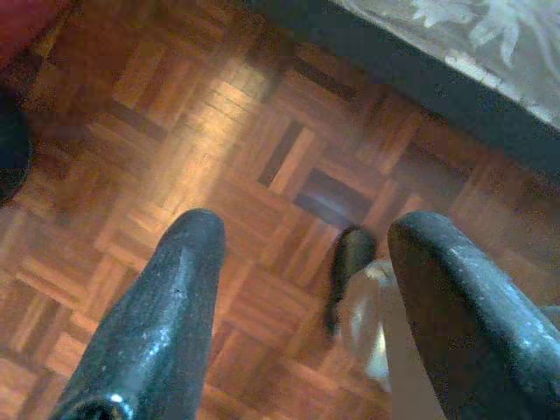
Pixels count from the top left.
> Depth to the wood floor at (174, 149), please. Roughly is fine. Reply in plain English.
The wood floor at (174, 149) has a depth from the camera of 63 centimetres.
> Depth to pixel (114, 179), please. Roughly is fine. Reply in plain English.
Pixel (114, 179) has a depth from the camera of 64 centimetres.
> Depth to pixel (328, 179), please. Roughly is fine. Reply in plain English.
Pixel (328, 179) has a depth from the camera of 64 centimetres.
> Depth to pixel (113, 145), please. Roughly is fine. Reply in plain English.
Pixel (113, 145) has a depth from the camera of 63 centimetres.
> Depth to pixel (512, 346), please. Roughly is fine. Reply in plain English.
Pixel (512, 346) has a depth from the camera of 6 centimetres.
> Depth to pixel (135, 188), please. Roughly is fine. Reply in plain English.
Pixel (135, 188) has a depth from the camera of 64 centimetres.
